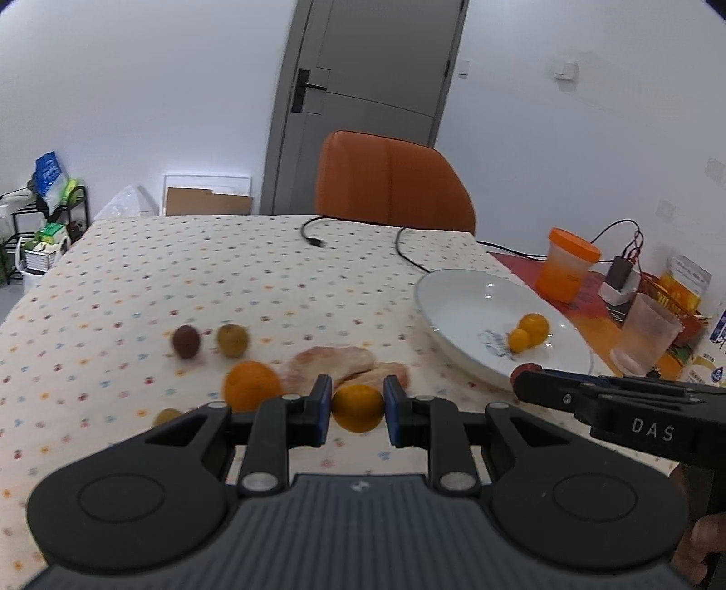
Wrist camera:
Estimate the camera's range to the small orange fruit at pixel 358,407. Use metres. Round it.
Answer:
The distance between the camera and the small orange fruit at pixel 358,407 comes out to 0.13 m.
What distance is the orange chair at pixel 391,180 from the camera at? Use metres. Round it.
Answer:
Relative to the camera, the orange chair at pixel 391,180 sits at a depth of 0.76 m.
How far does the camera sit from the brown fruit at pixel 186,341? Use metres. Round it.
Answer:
From the viewpoint of this photo, the brown fruit at pixel 186,341 is 0.23 m away.
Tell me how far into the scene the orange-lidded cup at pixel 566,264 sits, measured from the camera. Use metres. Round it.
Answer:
Along the camera's viewing axis, the orange-lidded cup at pixel 566,264 is 0.48 m out.
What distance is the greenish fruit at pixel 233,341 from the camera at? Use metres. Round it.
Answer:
The estimated depth of the greenish fruit at pixel 233,341 from the camera is 0.25 m.
